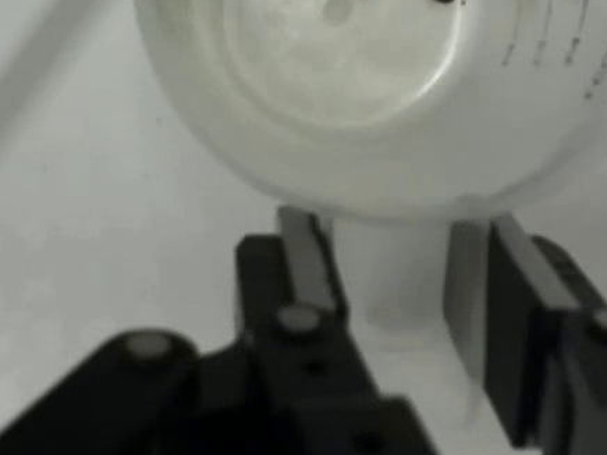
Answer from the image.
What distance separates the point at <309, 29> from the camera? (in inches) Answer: 7.7 in
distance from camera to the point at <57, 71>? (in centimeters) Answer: 23.4 cm
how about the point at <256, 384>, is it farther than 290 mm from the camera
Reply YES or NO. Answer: NO
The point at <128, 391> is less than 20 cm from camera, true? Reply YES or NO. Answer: YES
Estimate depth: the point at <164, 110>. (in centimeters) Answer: 23.7 cm
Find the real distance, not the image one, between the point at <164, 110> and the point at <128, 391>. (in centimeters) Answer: 13.5 cm
